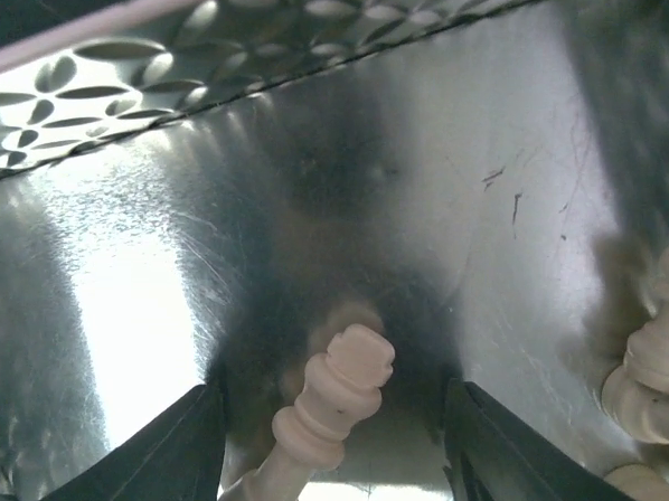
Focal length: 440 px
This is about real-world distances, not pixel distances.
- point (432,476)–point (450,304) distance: 0.041 m.
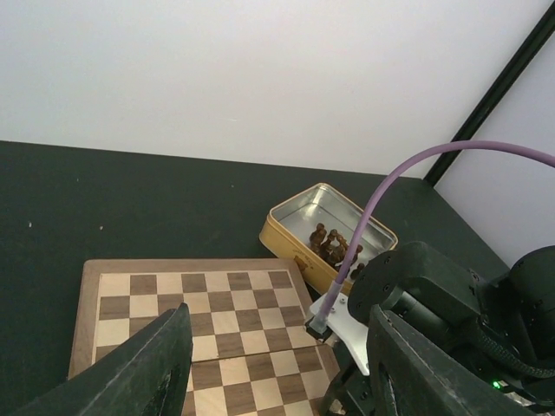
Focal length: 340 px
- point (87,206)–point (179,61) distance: 0.283 m.
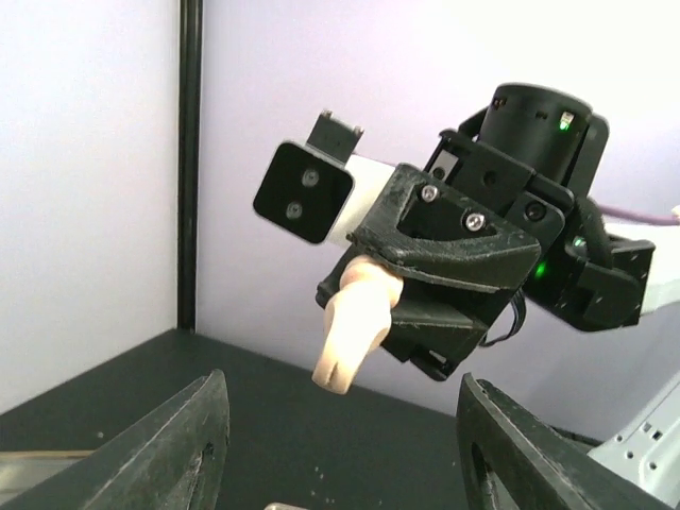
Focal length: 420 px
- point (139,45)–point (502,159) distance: 0.749 m.
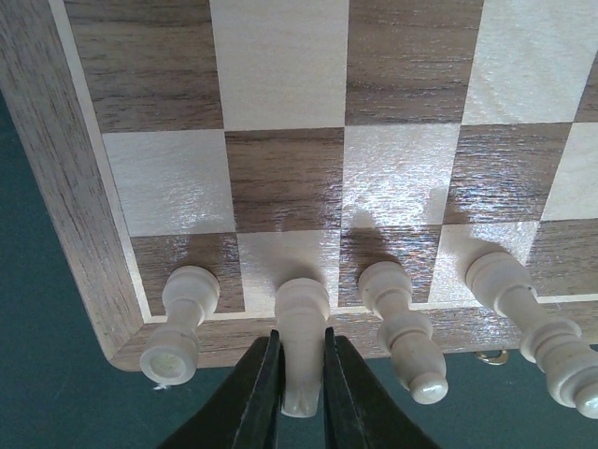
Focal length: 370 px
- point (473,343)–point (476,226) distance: 0.051 m.
